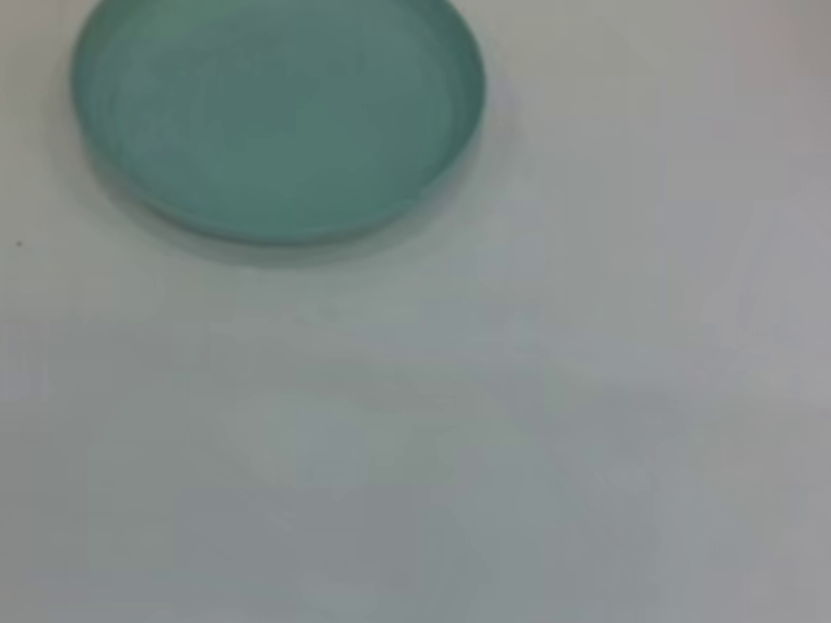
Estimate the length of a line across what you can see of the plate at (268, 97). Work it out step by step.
Physical size ≈ 19.9 cm
Edge pixels: (74, 99), (483, 99)
Size in the image = 483 - 74 = 409 px
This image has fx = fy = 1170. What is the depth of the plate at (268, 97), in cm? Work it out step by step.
Distance from the camera = focal length × physical size / size in the image = 1170 × 19.9 / 409 = 56.9 cm
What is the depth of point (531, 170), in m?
0.57
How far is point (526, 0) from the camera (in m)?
0.63
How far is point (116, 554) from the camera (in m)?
0.46
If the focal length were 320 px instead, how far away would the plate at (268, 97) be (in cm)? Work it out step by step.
Distance from the camera = focal length × physical size / size in the image = 320 × 19.9 / 409 = 15.6 cm
